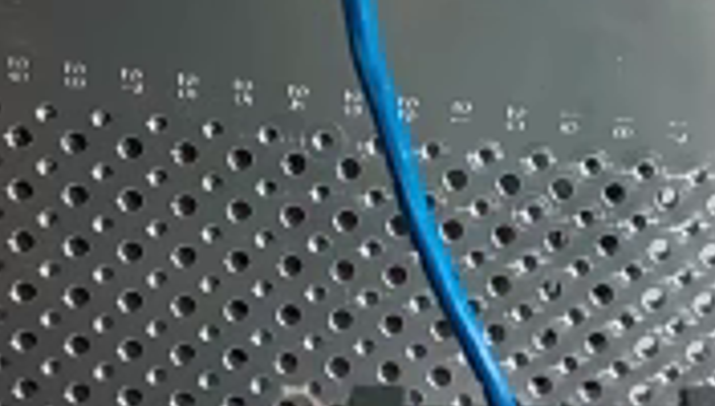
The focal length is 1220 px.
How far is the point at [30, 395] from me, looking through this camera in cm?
50.2 cm.
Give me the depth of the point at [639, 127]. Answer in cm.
44.2 cm.
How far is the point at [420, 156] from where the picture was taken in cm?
45.6 cm.
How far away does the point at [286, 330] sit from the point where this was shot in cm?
47.9 cm.
